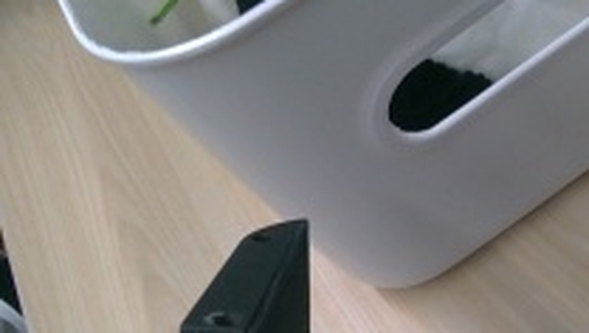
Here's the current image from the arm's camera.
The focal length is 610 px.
Depth reading at pixel x=500, y=294?

0.22 m

Depth reading at pixel x=162, y=190?

0.34 m

Depth reading at pixel x=215, y=38?

0.12 m

Depth reading at pixel x=432, y=91?

0.19 m

Depth reading at pixel x=204, y=162?

0.33 m

Depth reading at pixel x=145, y=159?

0.36 m

